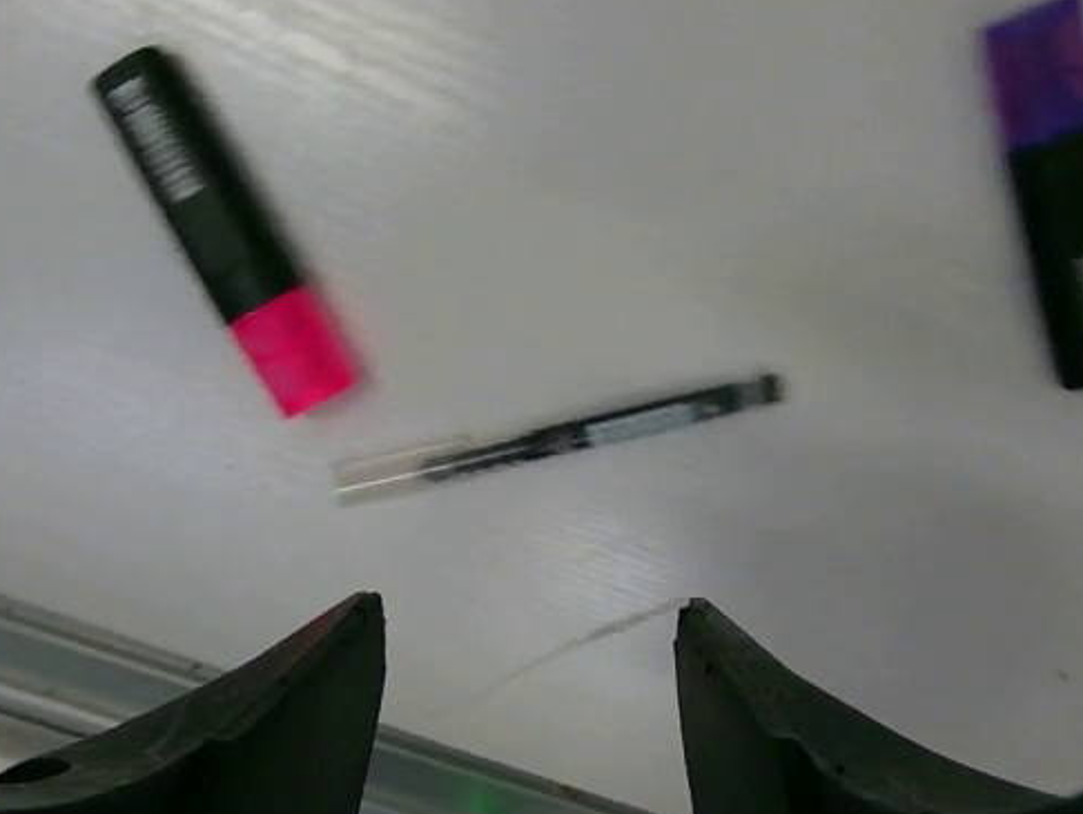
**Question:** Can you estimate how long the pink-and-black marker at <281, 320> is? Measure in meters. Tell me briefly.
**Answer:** It measures roughly 0.105 m.

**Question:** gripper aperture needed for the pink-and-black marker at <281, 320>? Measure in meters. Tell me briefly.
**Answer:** 0.026 m

